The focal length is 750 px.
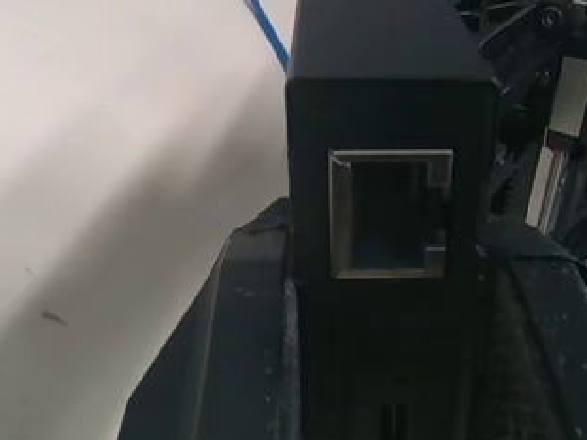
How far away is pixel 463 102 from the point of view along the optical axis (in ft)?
0.23

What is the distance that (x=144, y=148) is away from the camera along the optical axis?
0.874ft

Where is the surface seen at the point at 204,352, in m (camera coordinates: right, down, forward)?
(-0.008, 0.012, 0.068)

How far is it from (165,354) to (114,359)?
0.13 metres

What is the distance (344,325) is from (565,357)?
2.4 centimetres

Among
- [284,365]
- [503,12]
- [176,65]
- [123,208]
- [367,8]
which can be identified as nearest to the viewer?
[284,365]

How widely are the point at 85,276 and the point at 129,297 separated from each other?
0.045 ft

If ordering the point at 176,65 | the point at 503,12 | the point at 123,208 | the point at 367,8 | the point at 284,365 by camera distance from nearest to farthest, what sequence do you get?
1. the point at 284,365
2. the point at 367,8
3. the point at 503,12
4. the point at 123,208
5. the point at 176,65

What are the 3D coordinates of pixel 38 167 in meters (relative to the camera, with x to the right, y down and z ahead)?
(-0.075, -0.016, 0.221)

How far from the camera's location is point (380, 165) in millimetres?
74

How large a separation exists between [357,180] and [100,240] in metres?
0.16

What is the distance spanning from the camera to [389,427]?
87mm

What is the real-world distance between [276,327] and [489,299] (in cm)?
2.5

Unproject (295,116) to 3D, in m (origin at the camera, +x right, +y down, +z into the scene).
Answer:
(0.000, -0.010, 0.073)

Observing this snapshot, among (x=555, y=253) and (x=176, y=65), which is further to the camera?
(x=176, y=65)

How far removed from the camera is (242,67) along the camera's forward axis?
37.7 centimetres

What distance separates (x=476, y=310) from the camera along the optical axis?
3.20 inches

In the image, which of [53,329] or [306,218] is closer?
[306,218]

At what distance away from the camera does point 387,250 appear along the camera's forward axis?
0.254 feet

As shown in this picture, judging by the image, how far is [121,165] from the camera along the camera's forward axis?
250mm

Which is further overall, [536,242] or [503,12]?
[503,12]

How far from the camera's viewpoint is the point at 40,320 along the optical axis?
18.6cm

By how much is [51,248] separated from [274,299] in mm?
145
